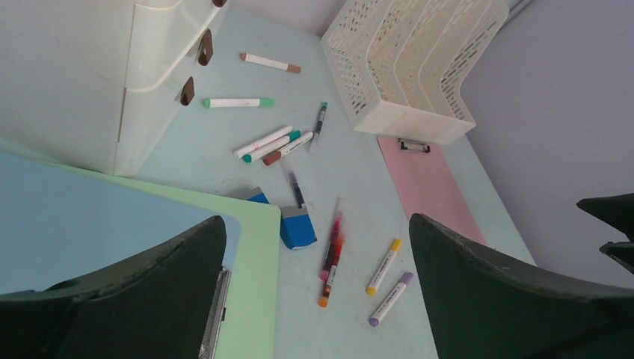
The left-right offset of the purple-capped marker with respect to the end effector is eleven centimetres right.
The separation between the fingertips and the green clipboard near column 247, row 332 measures twenty-six centimetres.
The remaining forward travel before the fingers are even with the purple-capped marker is nine centimetres.
